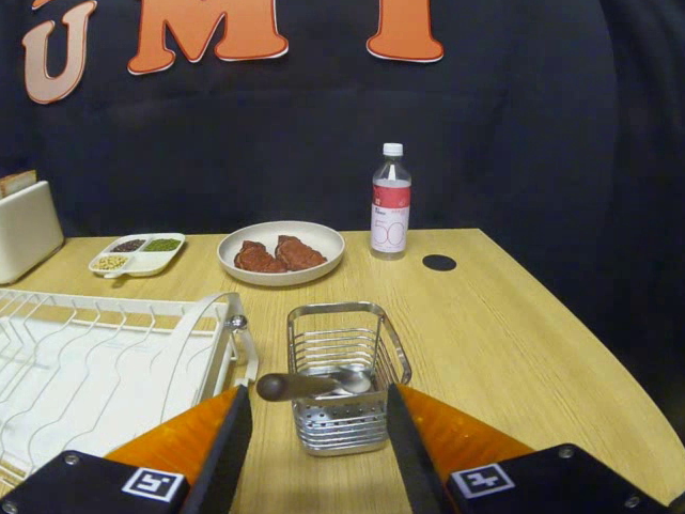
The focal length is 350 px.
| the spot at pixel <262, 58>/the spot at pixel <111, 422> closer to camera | spot at pixel <111, 422> |
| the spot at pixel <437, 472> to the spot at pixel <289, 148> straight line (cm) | 64.5 |
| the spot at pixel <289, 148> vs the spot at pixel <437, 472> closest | spot at pixel <437, 472> |
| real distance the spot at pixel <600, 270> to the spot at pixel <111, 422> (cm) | 98.8 |
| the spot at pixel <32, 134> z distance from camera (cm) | 57.0 |
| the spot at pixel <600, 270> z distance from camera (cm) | 71.3 |
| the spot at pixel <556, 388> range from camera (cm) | 27.0 |
